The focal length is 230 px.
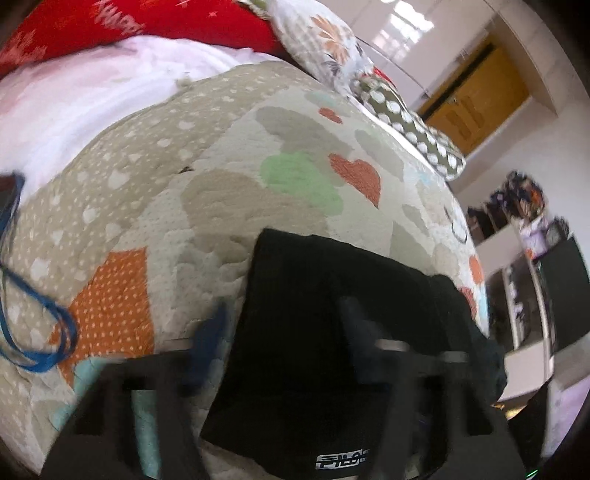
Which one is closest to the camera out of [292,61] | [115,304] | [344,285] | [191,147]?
[115,304]

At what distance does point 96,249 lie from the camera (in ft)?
0.365

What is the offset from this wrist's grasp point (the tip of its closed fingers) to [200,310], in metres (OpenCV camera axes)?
(-0.051, 0.007, -0.003)

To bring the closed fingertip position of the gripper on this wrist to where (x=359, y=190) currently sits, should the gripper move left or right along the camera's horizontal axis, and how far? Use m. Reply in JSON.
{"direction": "right", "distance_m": 0.097}

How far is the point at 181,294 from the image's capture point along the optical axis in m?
0.127

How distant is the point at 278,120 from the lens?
272 mm

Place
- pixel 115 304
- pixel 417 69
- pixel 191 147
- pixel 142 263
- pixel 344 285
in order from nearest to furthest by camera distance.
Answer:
pixel 115 304 → pixel 142 263 → pixel 344 285 → pixel 191 147 → pixel 417 69

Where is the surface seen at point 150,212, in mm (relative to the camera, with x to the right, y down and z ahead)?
(-95, -20, 141)

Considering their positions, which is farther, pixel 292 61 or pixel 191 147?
pixel 292 61

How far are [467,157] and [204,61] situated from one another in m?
3.345

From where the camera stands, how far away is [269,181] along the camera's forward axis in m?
0.208

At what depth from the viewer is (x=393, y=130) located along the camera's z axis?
528 millimetres

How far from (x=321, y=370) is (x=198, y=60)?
18.16 inches

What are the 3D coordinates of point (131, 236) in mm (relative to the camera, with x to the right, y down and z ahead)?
(-102, -3, 127)

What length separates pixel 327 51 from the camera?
0.400m

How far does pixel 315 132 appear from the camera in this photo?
0.299m

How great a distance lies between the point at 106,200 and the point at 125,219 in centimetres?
2.6

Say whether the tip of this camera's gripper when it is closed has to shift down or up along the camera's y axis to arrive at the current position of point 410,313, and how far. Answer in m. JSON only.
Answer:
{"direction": "down", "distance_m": 0.027}

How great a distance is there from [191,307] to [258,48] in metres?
0.612

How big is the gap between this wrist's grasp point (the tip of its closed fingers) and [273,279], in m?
0.018

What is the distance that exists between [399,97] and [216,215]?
2.023ft

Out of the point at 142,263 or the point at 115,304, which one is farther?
the point at 142,263

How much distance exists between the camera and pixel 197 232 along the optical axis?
0.499 ft

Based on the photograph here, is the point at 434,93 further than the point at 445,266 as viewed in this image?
Yes

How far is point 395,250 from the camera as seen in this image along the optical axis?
25.0 centimetres

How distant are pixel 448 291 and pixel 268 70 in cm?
48.8

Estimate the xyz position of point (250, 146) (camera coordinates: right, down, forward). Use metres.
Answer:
(-0.034, -0.099, 0.222)
